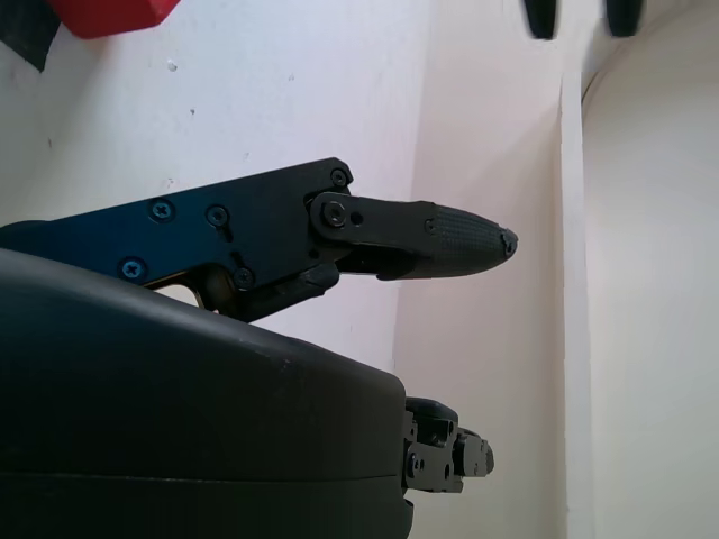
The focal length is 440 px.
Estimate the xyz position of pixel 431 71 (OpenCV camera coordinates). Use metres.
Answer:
(0.133, -0.421, 0.929)

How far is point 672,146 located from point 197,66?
34.95 inches

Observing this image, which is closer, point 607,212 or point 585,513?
point 585,513

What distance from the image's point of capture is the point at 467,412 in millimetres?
817

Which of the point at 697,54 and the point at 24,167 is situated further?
the point at 697,54

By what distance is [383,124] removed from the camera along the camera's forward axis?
0.642 metres

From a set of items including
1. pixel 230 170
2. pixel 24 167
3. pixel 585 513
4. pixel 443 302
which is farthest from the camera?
pixel 443 302

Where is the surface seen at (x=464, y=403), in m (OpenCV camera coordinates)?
(0.178, 0.247, 0.819)

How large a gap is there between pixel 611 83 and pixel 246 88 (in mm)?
909

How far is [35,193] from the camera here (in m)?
0.184

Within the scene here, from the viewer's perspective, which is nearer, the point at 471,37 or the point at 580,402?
the point at 580,402

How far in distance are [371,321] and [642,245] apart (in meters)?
0.550

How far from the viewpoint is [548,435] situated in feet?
2.641

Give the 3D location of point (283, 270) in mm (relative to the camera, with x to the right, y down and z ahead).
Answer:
(-17, 0, 87)

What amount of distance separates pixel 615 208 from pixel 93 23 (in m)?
0.921

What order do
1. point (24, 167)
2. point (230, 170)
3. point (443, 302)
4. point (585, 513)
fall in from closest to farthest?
1. point (24, 167)
2. point (230, 170)
3. point (585, 513)
4. point (443, 302)

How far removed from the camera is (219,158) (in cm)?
29.7

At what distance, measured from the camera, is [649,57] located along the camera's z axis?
0.894 metres

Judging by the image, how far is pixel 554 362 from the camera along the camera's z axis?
83.1 cm

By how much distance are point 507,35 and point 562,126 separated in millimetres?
264

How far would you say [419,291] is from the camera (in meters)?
0.851

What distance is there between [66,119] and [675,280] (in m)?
0.898

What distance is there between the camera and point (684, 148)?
813mm
